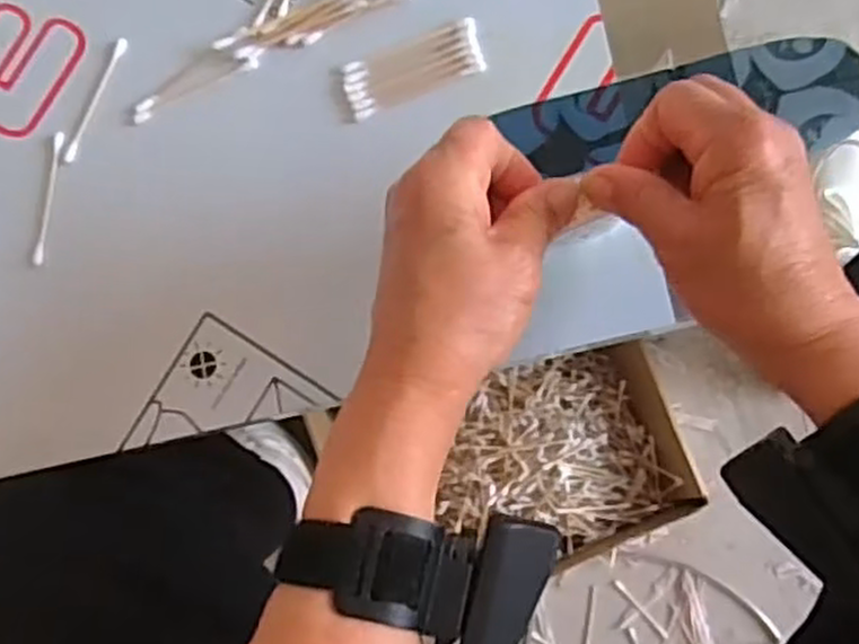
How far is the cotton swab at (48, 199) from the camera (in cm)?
45.8
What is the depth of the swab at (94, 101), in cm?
46.1
